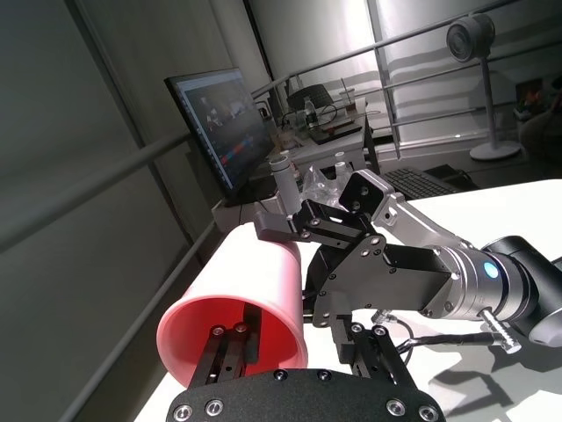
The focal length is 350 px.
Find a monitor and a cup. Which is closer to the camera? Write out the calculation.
Monitor: pixel (220, 123), depth ≈ 110.7 cm
Cup: pixel (247, 300), depth ≈ 13.3 cm
Depths: 13.3 < 110.7
Answer: cup
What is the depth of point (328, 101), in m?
3.181
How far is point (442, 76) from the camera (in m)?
2.856
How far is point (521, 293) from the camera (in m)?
0.254
